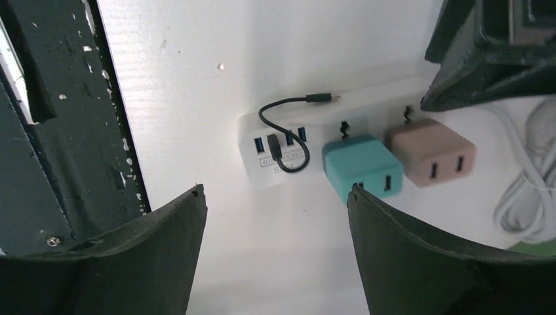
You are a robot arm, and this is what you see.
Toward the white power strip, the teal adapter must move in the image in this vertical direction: up.
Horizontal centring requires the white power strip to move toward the left.
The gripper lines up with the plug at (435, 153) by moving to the right.
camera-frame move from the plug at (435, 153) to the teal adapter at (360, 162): 46 mm to the left, 5 mm down and 2 mm forward
